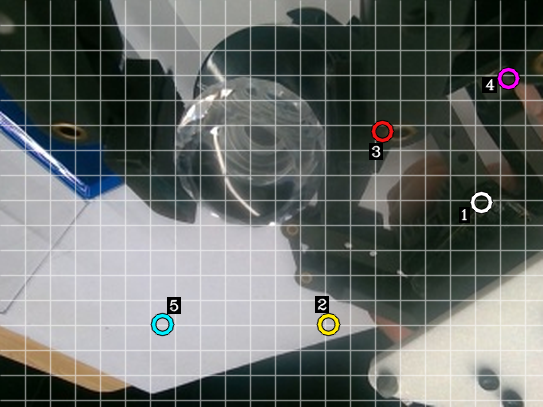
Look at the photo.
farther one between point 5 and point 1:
point 5
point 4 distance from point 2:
35.4 cm
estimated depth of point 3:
7.0 cm
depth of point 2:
41.7 cm
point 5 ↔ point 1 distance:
36.4 cm
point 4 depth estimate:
11.1 cm
